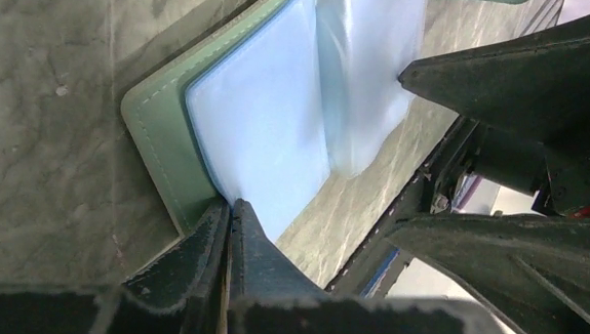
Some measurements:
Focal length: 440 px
What is the depth value of point (183, 205)? 13.1 centimetres
Let me know how far beyond point (528, 134) point (480, 163) sits along the viewing direction. 20.7 centimetres
is point (34, 142) more distant from the lens than point (295, 240)
Write 1 for yes and 0 for no. 0
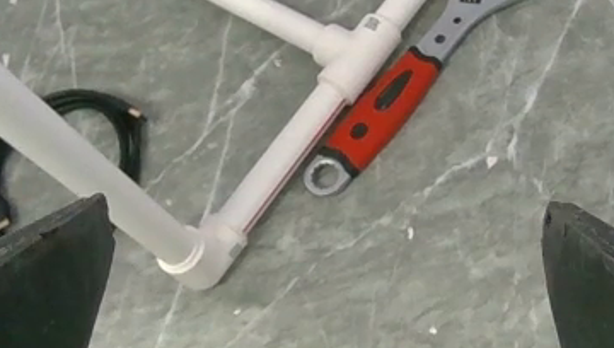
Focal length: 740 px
What is the depth value of point (306, 212)? 53.2 centimetres
Let me know how far beyond point (84, 185) point (500, 278) sits along the viewing direction. 7.6 centimetres
